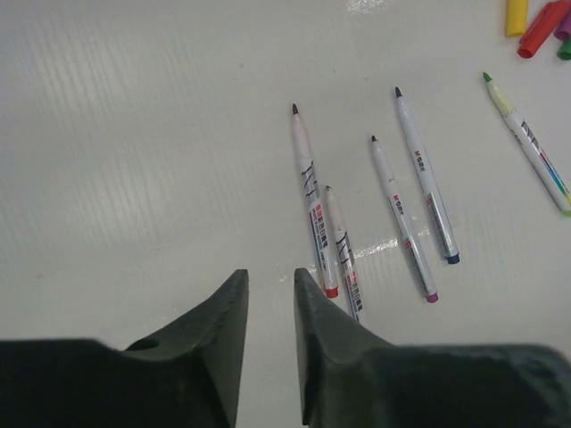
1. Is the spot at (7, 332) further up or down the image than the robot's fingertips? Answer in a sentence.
In the image, the spot at (7, 332) appears further down.
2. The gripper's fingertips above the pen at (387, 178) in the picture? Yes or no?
No.
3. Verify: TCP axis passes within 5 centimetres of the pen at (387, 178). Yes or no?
no
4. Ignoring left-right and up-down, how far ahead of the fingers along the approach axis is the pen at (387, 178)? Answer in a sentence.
Looking down the gripper's axis, the fingertips are behind the pen at (387, 178) by 9.9 centimetres.
